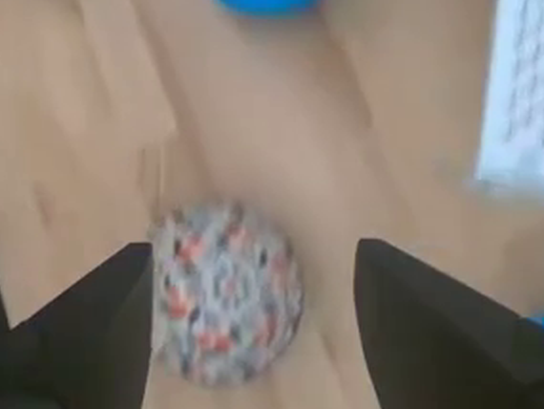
depth to pixel (516, 258): 44.1 centimetres
depth to pixel (334, 23): 47.0 centimetres
depth to pixel (447, 322): 7.8 centimetres
depth to pixel (294, 268): 42.1 centimetres
depth to pixel (464, 367): 7.4 centimetres
depth to pixel (502, 404): 6.8 centimetres
